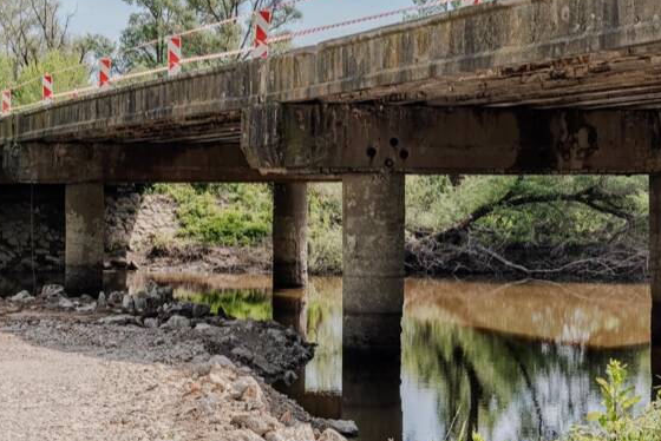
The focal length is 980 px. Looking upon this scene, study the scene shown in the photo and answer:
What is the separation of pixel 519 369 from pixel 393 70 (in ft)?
21.4

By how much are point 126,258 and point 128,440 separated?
81.3 ft

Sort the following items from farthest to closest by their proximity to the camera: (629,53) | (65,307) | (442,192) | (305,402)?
(442,192) → (65,307) → (305,402) → (629,53)

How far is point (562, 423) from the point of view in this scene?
38.8ft

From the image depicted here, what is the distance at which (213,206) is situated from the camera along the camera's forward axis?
35481mm

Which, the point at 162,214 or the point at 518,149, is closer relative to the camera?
the point at 518,149

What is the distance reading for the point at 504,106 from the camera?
13463mm

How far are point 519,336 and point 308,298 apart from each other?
24.5ft

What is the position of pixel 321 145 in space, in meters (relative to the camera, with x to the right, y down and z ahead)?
(-0.11, -1.00, 12.92)

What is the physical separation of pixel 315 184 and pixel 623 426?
28.8m

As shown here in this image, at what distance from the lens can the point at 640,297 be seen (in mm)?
23003

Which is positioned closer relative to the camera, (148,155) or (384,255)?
(384,255)

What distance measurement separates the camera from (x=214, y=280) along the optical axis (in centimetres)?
2877

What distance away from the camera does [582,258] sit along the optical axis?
1053 inches

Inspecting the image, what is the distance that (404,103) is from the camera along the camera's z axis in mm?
13192

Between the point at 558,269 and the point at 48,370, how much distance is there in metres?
17.7

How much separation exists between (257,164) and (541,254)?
15860 millimetres

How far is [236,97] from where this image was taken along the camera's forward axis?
14.0m

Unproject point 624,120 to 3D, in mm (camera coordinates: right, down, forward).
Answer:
(4495, -1514, 14521)

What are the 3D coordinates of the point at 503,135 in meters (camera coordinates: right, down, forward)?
(2.48, -1.23, 13.82)

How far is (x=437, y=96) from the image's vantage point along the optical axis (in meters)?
12.2

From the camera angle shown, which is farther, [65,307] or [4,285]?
[4,285]

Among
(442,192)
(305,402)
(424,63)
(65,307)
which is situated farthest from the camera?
(442,192)
